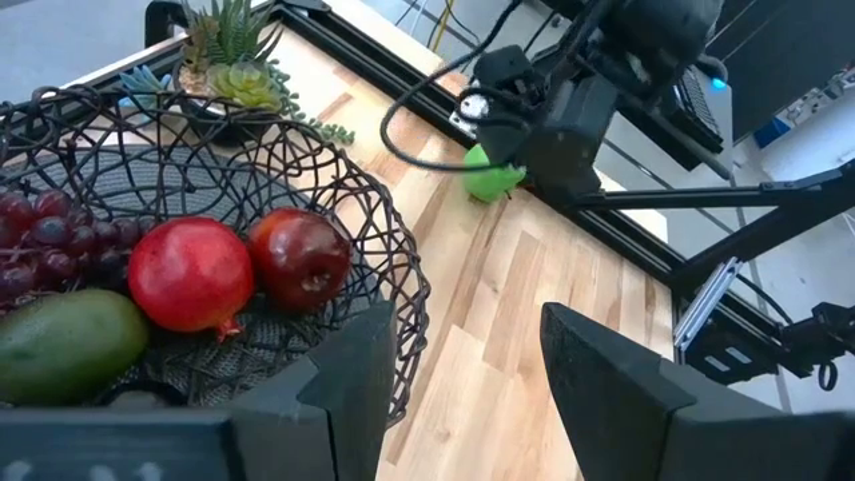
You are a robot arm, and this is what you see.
(1) Tell me the width of the red apple in the real world.
A) 19.3 cm
B) 12.6 cm
C) 29.5 cm
D) 8.2 cm
Solution: D
(2) What's the straight distance from the green avocado-like fruit located at (67, 340) over to the red pomegranate-like fruit located at (191, 273)?
A) 4.0 cm
B) 7.4 cm
Solution: B
(3) how far away is the red apple from the camera in this shot
A) 62.2 cm
B) 32.9 cm
C) 17.4 cm
Solution: B
